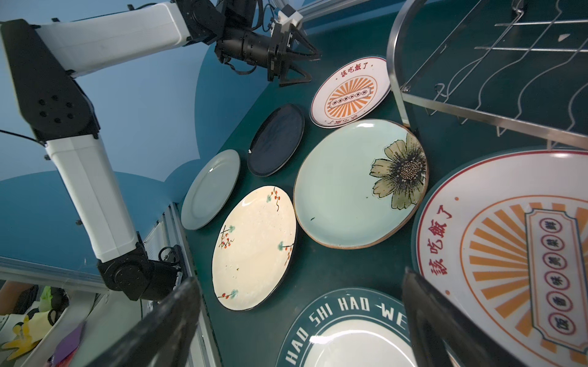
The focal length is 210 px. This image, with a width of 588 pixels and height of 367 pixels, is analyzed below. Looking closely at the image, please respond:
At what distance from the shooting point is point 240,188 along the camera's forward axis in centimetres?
50.8

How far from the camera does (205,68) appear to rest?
0.639 metres

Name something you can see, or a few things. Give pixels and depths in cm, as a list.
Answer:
- lettered plate (350, 333): 22.0 cm

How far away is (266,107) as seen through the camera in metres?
0.650

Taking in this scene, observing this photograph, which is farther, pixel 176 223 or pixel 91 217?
pixel 176 223

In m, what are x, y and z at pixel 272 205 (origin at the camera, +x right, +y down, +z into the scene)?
(-0.044, 0.067, 0.391)

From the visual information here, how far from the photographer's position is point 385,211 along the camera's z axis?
0.863 feet

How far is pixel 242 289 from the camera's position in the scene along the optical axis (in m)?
0.335

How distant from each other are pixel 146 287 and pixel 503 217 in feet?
1.740

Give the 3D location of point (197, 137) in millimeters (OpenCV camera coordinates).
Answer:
(-327, -95, 689)

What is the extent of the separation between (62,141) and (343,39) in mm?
616

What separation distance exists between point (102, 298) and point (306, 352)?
743 mm

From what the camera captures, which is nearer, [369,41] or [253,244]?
[253,244]

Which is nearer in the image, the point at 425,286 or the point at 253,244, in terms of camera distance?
the point at 425,286

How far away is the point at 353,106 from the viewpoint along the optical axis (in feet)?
1.343

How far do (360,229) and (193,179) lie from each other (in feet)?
2.083

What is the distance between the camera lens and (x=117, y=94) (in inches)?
21.59

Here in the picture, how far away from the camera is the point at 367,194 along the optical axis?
29.0 centimetres
